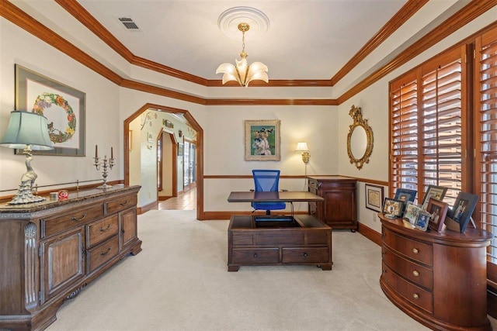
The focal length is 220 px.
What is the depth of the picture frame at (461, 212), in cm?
171.4
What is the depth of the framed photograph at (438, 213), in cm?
177.4
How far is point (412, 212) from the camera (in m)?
1.97
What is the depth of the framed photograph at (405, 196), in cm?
219.9
